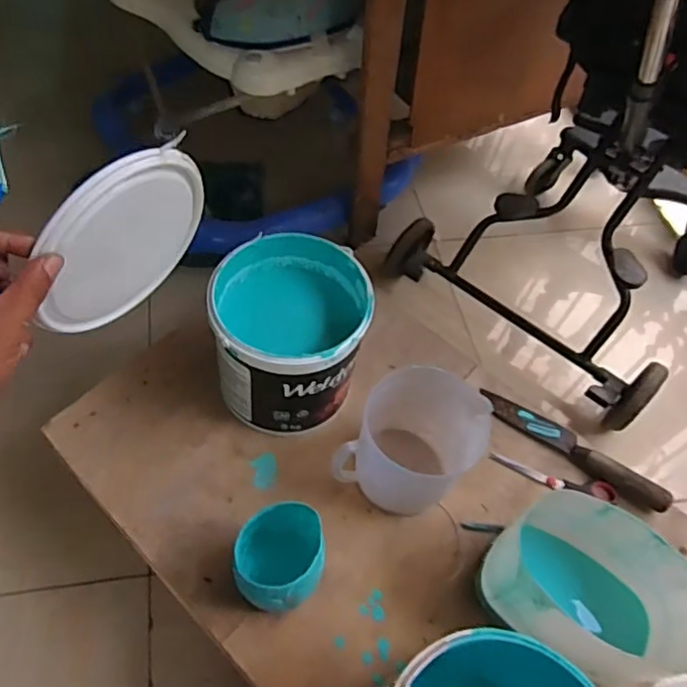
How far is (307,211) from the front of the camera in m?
1.116

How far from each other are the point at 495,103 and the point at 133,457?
2.781 feet

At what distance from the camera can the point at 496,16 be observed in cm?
90.6

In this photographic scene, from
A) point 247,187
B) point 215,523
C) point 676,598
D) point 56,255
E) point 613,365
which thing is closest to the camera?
point 56,255

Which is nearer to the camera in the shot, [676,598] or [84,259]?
[84,259]

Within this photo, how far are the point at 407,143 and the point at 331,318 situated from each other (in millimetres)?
481

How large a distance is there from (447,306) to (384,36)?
0.493 meters

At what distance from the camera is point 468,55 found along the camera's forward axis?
949 mm

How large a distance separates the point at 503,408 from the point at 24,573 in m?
0.696

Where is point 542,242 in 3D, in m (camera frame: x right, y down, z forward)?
(0.430, -0.227, 1.341)

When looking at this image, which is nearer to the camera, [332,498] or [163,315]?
[332,498]

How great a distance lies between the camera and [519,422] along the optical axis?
0.772m

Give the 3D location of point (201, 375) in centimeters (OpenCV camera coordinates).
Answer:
(-19.5, 4.1, 76.9)

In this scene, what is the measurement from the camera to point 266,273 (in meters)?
0.713

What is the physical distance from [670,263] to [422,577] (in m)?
0.947

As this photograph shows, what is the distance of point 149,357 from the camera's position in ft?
2.557

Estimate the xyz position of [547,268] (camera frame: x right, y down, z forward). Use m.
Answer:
(0.447, -0.173, 1.365)

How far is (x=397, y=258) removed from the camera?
1091 mm

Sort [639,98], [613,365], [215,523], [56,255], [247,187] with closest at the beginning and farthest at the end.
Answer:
[56,255] < [215,523] < [639,98] < [247,187] < [613,365]

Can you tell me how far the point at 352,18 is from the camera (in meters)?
0.919

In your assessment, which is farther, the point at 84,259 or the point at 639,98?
the point at 639,98

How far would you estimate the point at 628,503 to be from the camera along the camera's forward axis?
74.3 centimetres

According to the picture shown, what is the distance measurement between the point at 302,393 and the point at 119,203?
0.308m
